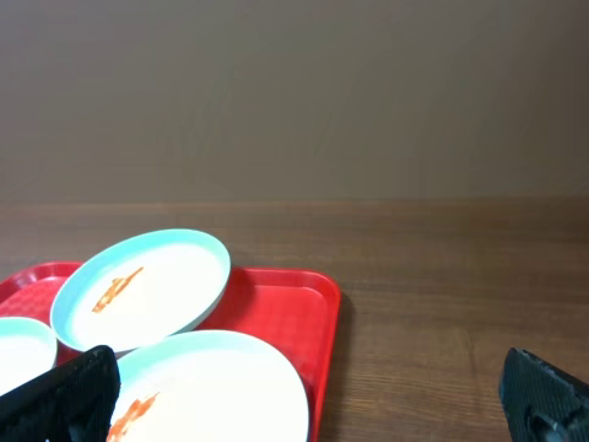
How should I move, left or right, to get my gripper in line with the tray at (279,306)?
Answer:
Going by the photo, left.
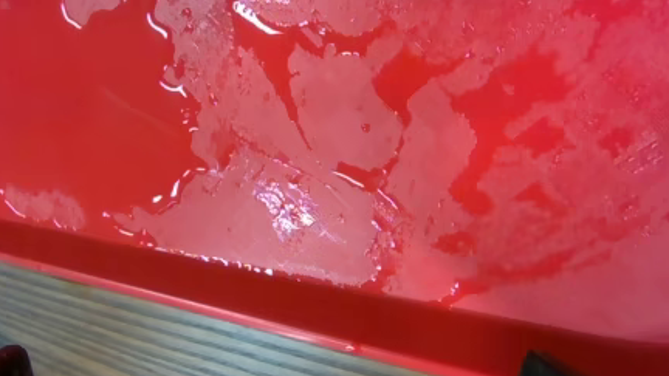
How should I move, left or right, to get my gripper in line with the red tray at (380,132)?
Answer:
Going by the photo, right.
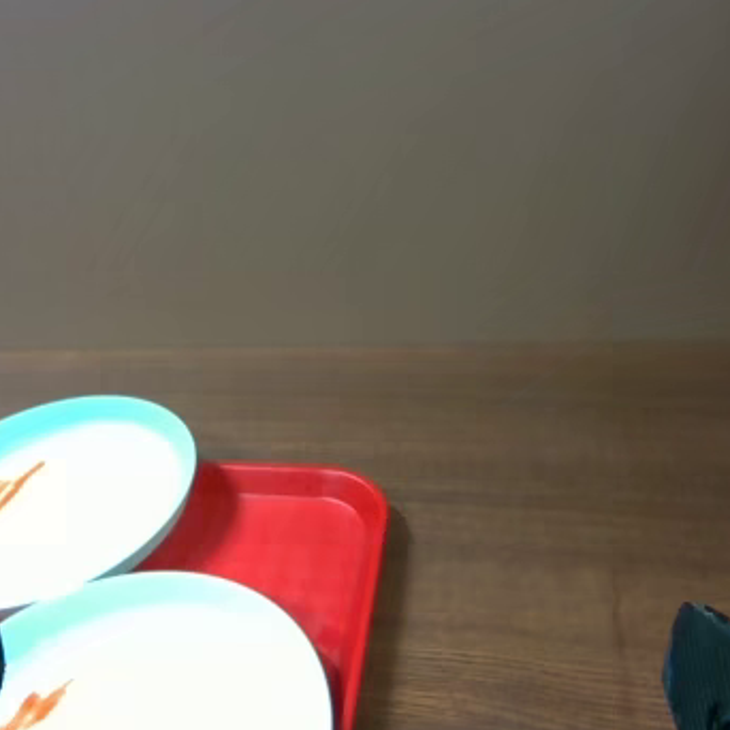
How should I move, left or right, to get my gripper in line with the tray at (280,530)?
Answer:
Going by the photo, left.
